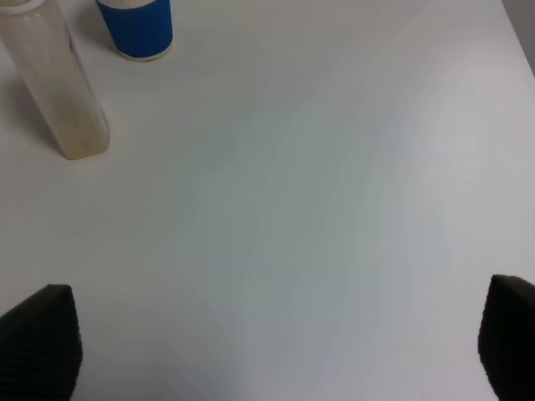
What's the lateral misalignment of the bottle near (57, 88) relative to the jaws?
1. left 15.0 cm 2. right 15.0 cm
1.
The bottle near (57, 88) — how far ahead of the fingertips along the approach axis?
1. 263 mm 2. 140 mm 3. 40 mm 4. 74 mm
1.
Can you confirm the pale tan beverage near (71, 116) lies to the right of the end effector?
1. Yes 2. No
2.
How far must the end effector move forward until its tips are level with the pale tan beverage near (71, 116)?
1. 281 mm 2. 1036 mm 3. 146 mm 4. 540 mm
1.
